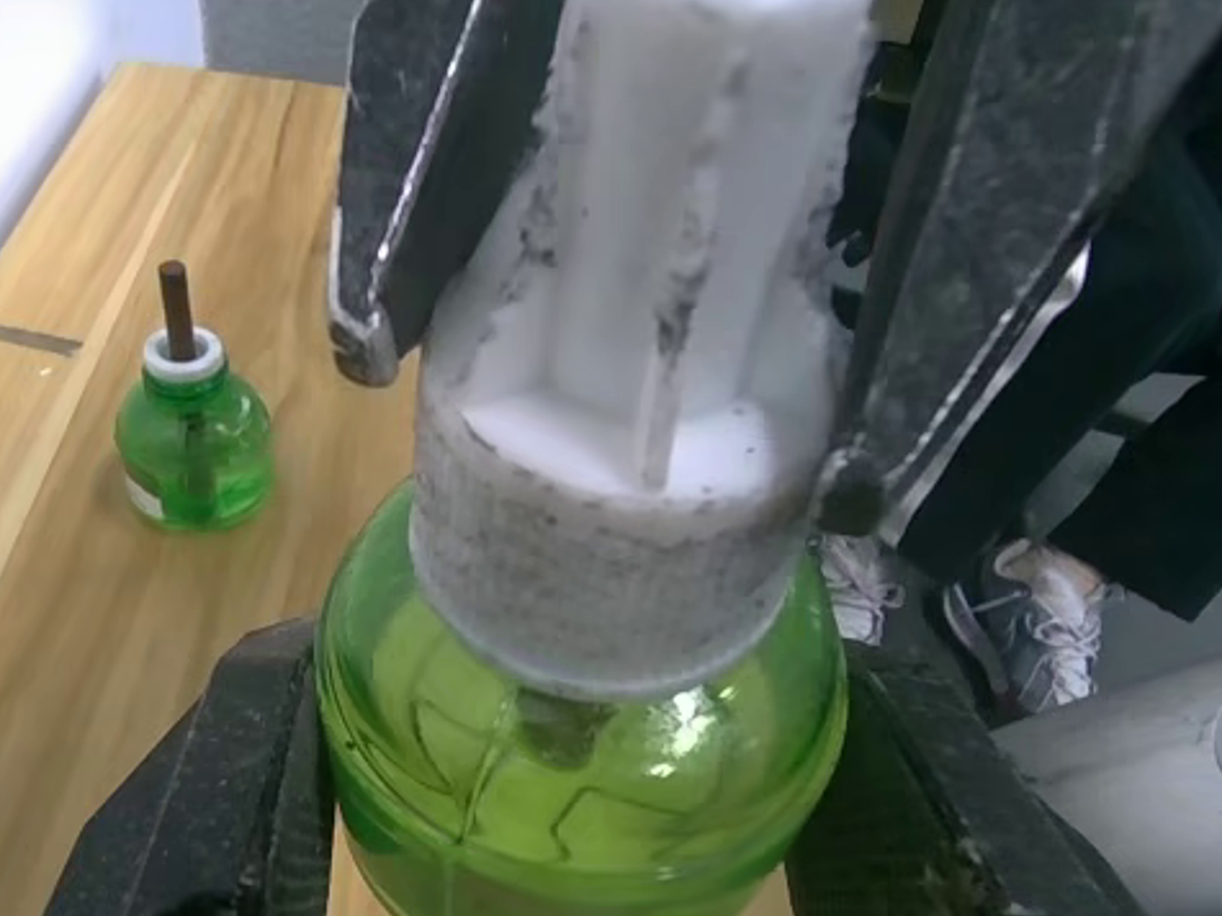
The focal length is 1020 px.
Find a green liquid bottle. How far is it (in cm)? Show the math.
Position in the image: (580, 804)
Endpoints: (321, 706), (816, 800)
Size in pixels = √((816 - 321)² + (800 - 706)²) = 504 px
Real size ≈ 3.8 cm
Depth = focal length × real size / size in pixels = 1020 × 3.8 / 504 = 7.7 cm
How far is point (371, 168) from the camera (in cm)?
6.4
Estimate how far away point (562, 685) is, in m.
0.066
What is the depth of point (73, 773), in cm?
23.8
